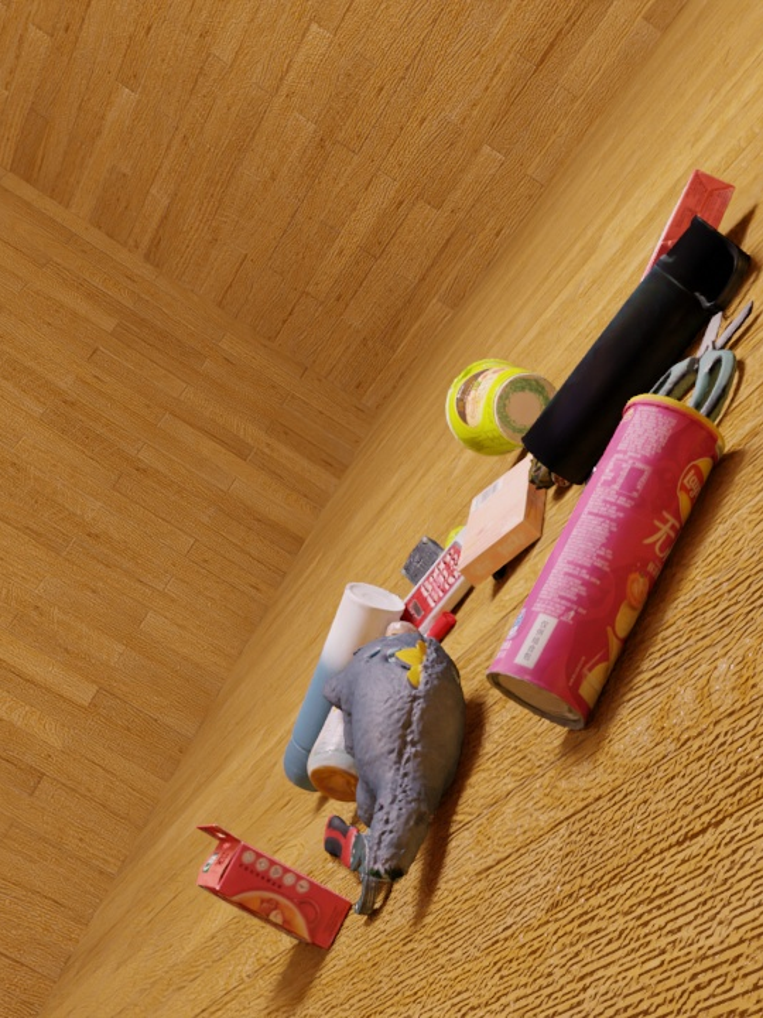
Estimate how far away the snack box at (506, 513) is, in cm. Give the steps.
Opposite edges: (458, 561), (544, 490)
Physical size across the line of sight: about 10.8 cm
Size in pixels = sqrt((544 - 458)^2 + (561 - 490)^2) = 112 px
Focal length: about 1300 px
Distance from the camera = focal length * physical size / size in pixels = 1300 * 10.8 / 112 = 125.4 cm
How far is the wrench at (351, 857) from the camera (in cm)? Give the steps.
Opposite edges: (330, 815), (375, 908)
Physical size across the line of sight: about 8.6 cm
Size in pixels = sqrt((375 - 330)^2 + (908 - 815)^2) = 103 px
Distance from the camera = focal length * physical size / size in pixels = 1300 * 8.6 / 103 = 108.5 cm
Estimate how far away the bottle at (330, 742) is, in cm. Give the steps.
Opposite edges: (394, 621), (328, 799)
Physical size across the line of sight: about 17.9 cm
Size in pixels = sqrt((394 - 328)^2 + (799 - 621)^2) = 190 px
Distance from the camera = focal length * physical size / size in pixels = 1300 * 17.9 / 190 = 122.5 cm
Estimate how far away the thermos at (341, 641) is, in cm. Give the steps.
Opposite edges: (368, 583), (312, 791)
Physical size across the line of sight: about 22.2 cm
Size in pixels = sqrt((368 - 312)^2 + (791 - 583)^2) = 215 px
Distance from the camera = focal length * physical size / size in pixels = 1300 * 22.2 / 215 = 134.2 cm
